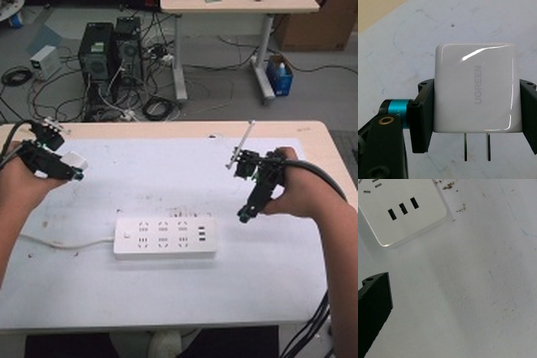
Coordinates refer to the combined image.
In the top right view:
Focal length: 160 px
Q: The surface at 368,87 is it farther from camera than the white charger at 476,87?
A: yep
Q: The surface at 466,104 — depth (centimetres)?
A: 9.4 cm
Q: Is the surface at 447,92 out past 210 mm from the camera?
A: nope
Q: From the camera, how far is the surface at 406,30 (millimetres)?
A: 273 mm
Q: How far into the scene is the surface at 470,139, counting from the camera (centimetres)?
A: 21.5 cm
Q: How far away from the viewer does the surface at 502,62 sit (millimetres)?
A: 96 mm
